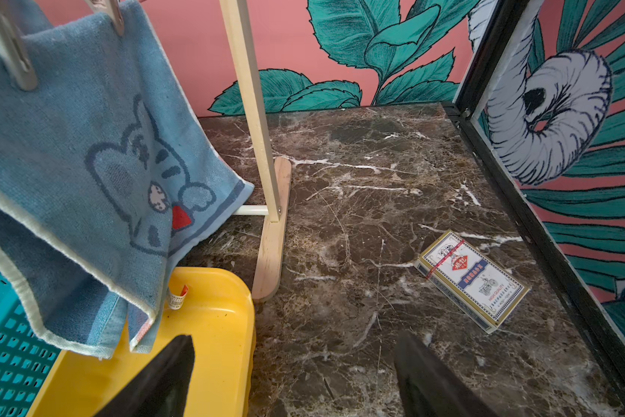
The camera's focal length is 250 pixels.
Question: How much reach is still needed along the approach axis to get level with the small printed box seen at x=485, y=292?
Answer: 12.7cm.

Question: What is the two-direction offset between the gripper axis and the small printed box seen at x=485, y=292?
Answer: 19.6cm right / 10.0cm down.

